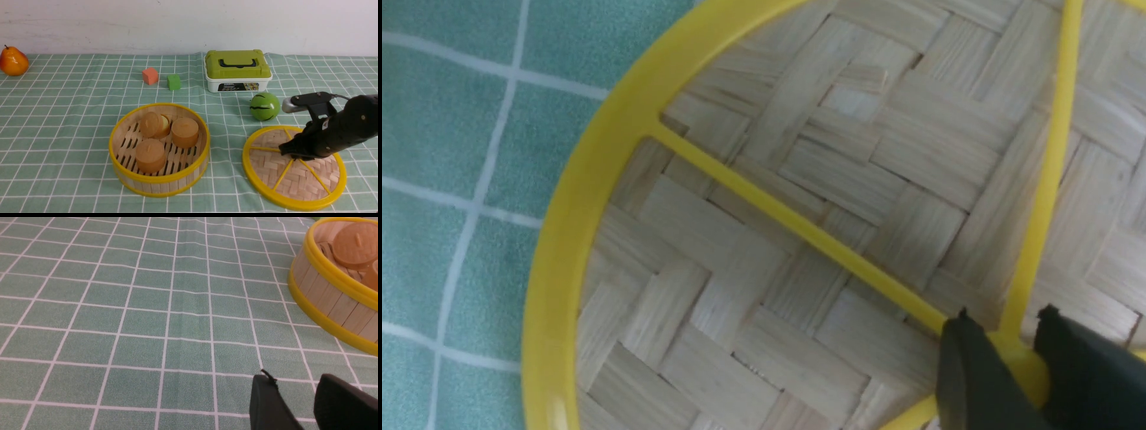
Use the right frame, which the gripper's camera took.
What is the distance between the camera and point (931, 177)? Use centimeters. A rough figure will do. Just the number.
15
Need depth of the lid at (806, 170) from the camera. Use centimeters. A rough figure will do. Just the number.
16
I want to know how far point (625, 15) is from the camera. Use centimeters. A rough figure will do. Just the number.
17
